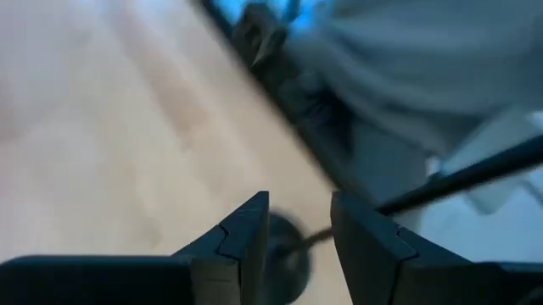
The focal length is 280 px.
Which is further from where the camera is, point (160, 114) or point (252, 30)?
point (252, 30)

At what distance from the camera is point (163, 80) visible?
0.251 meters

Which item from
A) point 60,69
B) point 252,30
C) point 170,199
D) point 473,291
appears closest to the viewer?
point 473,291

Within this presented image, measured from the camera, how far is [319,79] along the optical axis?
0.275 meters

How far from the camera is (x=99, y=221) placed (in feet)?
0.597

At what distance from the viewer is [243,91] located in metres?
0.271

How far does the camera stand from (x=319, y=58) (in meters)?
0.265

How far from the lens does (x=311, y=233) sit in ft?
0.717

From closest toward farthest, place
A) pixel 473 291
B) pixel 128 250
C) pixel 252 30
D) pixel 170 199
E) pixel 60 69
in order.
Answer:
pixel 473 291 → pixel 128 250 → pixel 170 199 → pixel 60 69 → pixel 252 30

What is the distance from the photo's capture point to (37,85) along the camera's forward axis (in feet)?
0.707

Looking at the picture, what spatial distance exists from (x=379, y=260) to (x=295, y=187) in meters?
0.168

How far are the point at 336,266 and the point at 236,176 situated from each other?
4.15 inches

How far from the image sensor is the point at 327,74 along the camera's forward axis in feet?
0.890

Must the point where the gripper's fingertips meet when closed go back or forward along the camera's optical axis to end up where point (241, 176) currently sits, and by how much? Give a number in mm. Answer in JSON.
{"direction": "forward", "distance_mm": 116}

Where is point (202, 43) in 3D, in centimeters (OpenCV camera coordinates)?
(-7.5, -11.7, 28.6)

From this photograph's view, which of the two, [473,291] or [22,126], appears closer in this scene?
[473,291]

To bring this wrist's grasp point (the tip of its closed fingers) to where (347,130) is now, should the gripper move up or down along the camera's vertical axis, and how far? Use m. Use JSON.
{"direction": "up", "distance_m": 0.043}

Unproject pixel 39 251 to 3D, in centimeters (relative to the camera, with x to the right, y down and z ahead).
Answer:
(-14.3, 5.9, 16.6)

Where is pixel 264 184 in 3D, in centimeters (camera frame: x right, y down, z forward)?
(-0.8, 2.4, 22.8)

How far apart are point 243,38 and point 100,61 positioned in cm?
13.6

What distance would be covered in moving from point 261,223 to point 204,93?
200mm

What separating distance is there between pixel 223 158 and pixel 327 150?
0.318ft

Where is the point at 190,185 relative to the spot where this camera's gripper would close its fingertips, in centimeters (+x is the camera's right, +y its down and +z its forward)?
(-7.4, 0.5, 10.1)

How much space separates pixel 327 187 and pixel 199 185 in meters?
0.110

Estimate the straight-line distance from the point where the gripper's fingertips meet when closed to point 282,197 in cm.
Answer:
11.8

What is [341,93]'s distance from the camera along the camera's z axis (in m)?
0.277

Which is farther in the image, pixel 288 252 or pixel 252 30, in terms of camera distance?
pixel 252 30
